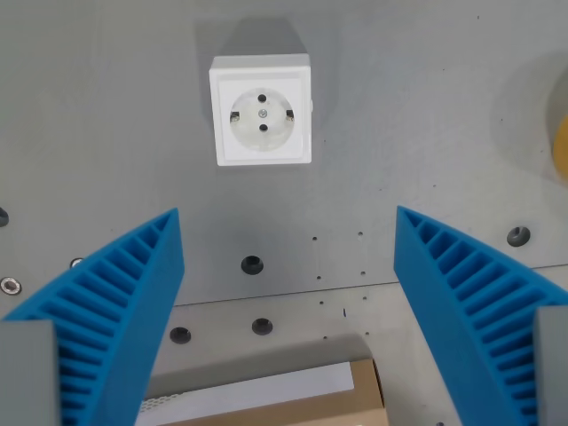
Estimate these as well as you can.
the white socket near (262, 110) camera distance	34.5 cm
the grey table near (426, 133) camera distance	38.8 cm
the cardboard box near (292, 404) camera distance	44.6 cm
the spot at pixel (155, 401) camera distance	48.0 cm
